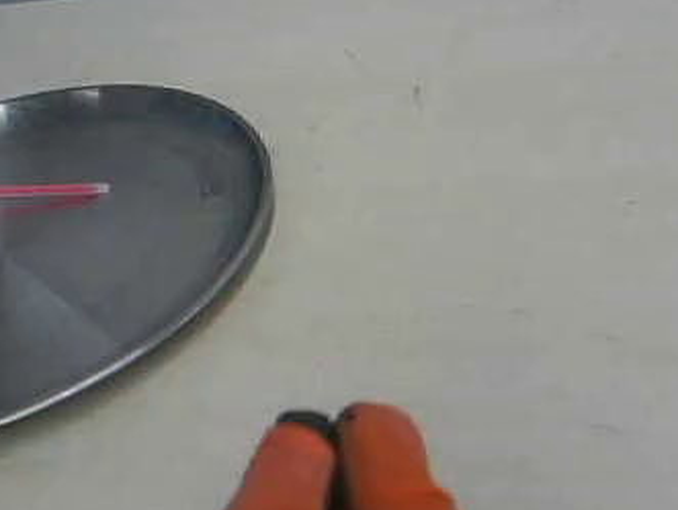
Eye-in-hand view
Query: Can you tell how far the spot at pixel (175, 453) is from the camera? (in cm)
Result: 37
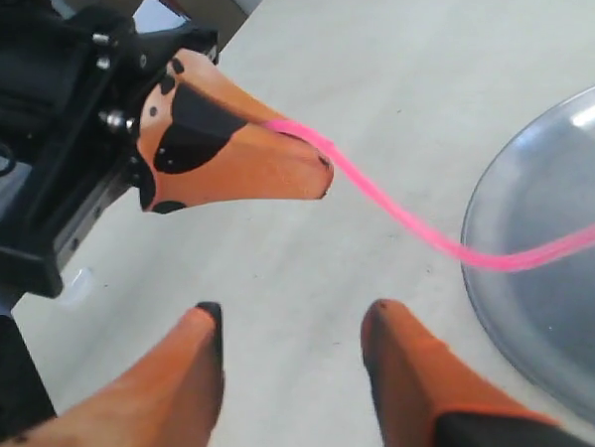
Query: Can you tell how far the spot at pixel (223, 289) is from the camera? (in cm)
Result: 56
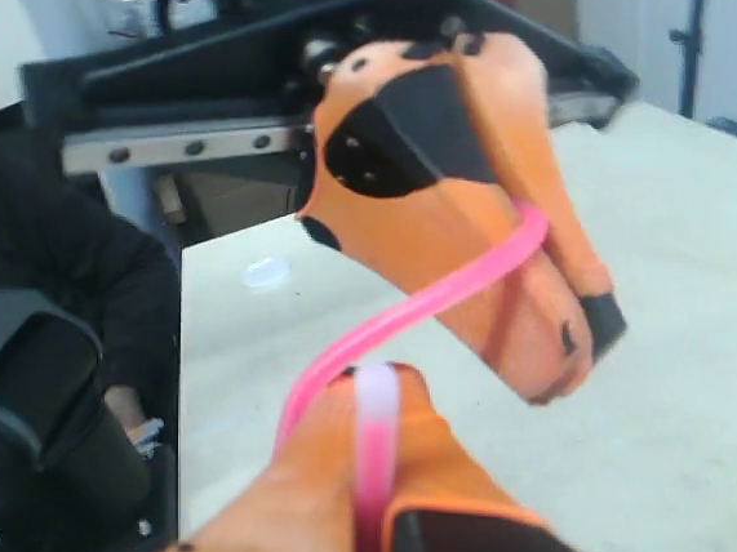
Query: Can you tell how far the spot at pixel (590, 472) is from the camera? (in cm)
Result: 46
